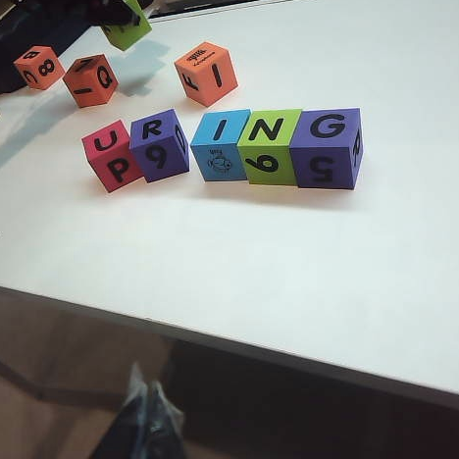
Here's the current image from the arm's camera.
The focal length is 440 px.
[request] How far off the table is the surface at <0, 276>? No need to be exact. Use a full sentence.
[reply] The surface at <0, 276> is 0 cm above the table.
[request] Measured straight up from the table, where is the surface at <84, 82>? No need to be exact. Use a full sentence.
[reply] Measured up from the table, the surface at <84, 82> is at 4 cm.
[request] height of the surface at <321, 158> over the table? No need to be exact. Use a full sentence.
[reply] Measured up from the table, the surface at <321, 158> is at 4 cm.
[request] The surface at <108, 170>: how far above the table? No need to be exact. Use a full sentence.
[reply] Measured up from the table, the surface at <108, 170> is at 3 cm.
